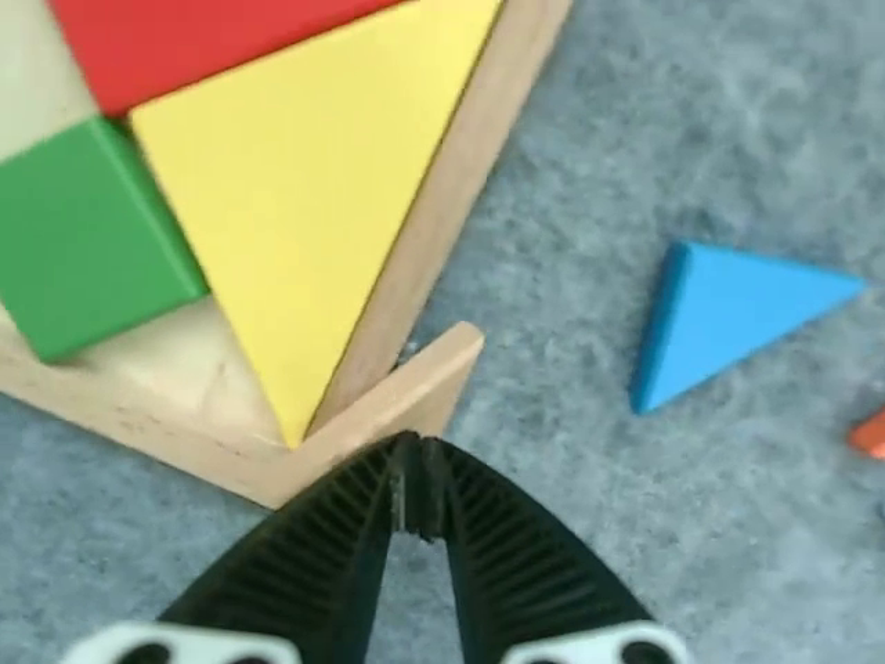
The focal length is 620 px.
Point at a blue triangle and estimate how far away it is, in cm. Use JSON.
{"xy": [719, 318], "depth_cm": 11.4}
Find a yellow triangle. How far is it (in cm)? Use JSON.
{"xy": [306, 194], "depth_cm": 10.8}
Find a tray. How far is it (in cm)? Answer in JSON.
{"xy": [463, 154], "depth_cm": 10.6}
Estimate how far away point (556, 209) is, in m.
0.117
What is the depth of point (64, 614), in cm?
14.6
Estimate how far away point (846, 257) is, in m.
0.118
